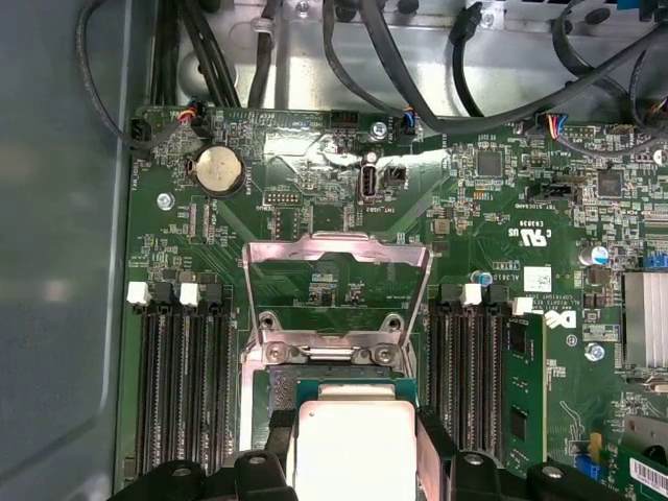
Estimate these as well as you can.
Say how far the point at column 602, row 182 is from the point at column 241, row 32. Measure in metres. -> 0.190m
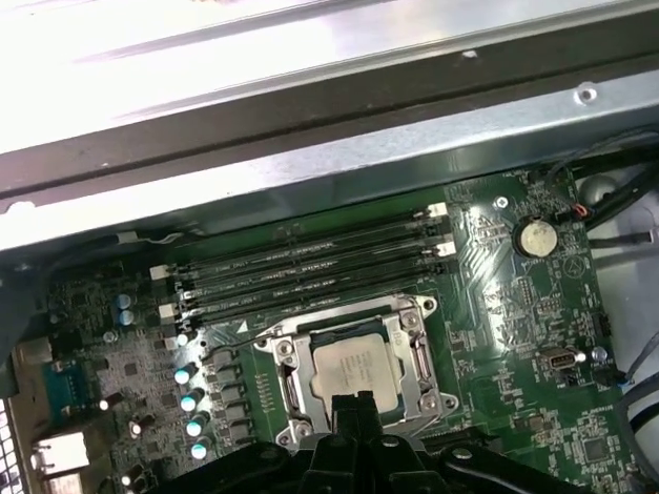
Say how far the point at column 221, row 459 is from the point at column 560, row 351. Measure in metres. -> 0.193m
